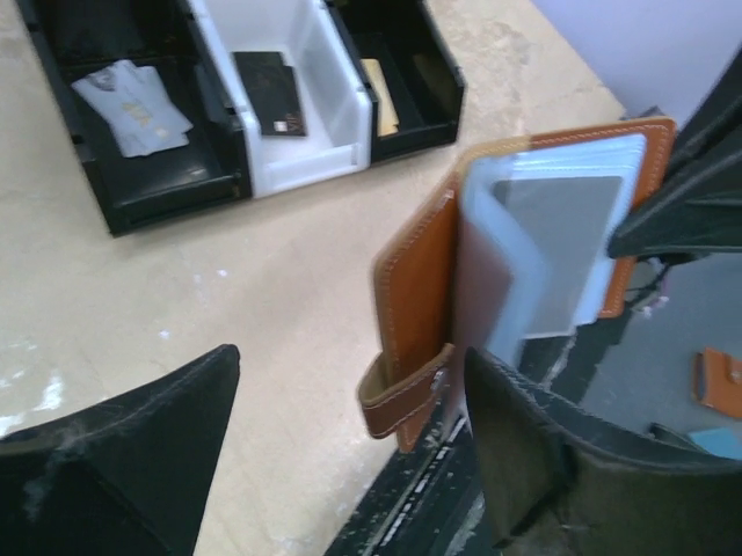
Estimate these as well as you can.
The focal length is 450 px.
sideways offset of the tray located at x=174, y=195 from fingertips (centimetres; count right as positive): -15.3
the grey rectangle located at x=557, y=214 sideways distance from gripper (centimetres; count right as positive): 8.2
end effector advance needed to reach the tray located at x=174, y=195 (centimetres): 21.5
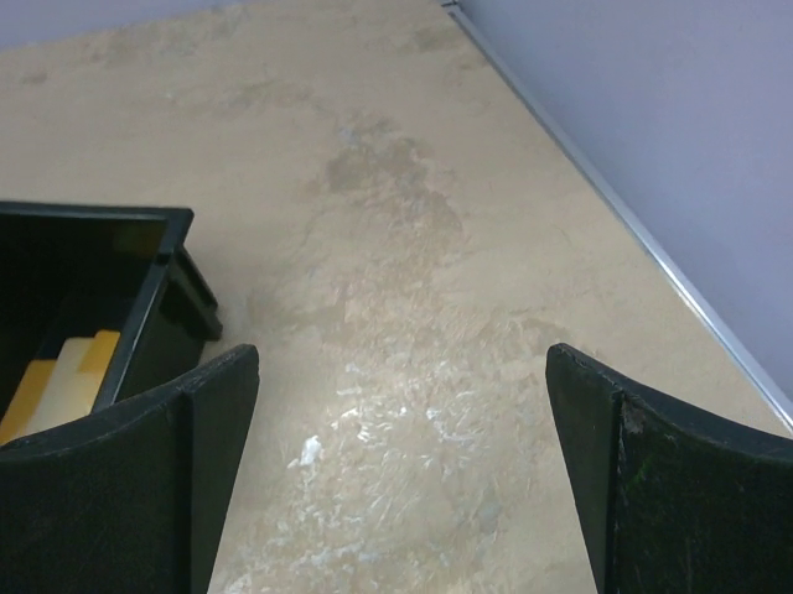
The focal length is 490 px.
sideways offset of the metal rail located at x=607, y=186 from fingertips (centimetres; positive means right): 15.9
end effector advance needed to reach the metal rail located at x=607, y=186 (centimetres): 22.4
